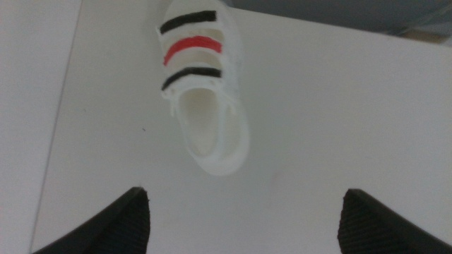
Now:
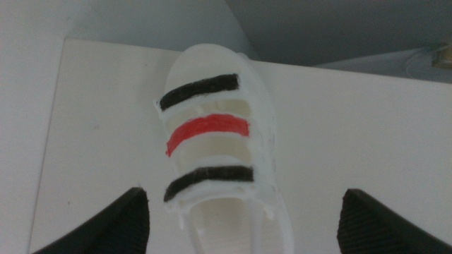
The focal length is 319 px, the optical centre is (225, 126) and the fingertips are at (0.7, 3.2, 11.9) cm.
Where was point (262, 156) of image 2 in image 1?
[230, 69]
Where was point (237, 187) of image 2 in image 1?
[210, 80]
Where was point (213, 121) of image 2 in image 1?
[197, 40]
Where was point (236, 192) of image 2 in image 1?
[210, 83]
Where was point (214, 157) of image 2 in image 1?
[196, 62]
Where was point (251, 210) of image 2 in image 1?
[219, 99]
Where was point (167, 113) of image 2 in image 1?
[165, 37]
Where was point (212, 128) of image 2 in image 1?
[196, 44]
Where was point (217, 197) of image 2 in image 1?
[197, 88]
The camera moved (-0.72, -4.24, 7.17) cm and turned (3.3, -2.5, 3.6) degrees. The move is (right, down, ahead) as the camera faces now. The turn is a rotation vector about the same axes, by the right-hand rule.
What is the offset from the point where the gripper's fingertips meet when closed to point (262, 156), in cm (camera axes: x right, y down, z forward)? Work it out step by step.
Match in image 1: (230, 69)
Lens distortion: small
Corrected for the turn = (230, 69) rotated by (-3.3, 2.5, -3.6) degrees = (241, 87)
Shift in y = 87 - 156 = -69 px
Pixels from centre = 87 - 126 = -39 px
Depth = (focal length · move down - pixels from centre · move ahead) / shift = (319 · (-4.24) - (-39) · 7.17) / (-69) = (-1352.56 - (-279.63)) / (-69) = -1072.93 / (-69) = 15.5 cm
Right of the camera = (x - centre x) · depth / focal length = (262 - 225) · 15.5 / 319 = 1.8 cm
Down from the camera = (y - centre y) · depth / focal length = (156 - 126) · 15.5 / 319 = 1.5 cm
From the fingertips = (right, down, depth) - fingertips = (1.8, 1.5, 15.5) - (0.7, 3.2, 11.9) = (1.1, -1.7, 3.6) cm
Would closing now pinch that exact spot? no
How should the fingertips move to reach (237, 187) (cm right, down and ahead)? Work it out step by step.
Match in image 1: (210, 80)
Lens distortion: small
Corrected for the turn = (210, 80) rotated by (-3.3, 2.5, -3.6) degrees = (222, 99)
Shift in y = 99 - 187 = -88 px
Pixels from centre = 99 - 126 = -27 px
Depth = (focal length · move down - pixels from centre · move ahead) / shift = (319 · (-4.24) - (-27) · 7.17) / (-88) = (-1352.56 - (-193.59)) / (-88) = -1158.97 / (-88) = 13.2 cm
Right of the camera = (x - centre x) · depth / focal length = (237 - 225) · 13.2 / 319 = 0.5 cm
Down from the camera = (y - centre y) · depth / focal length = (187 - 126) · 13.2 / 319 = 2.5 cm
From the fingertips = (right, down, depth) - fingertips = (0.5, 2.5, 13.2) - (0.7, 3.2, 11.9) = (-0.2, -0.7, 1.3) cm
Would closing now pinch that exact spot? maybe
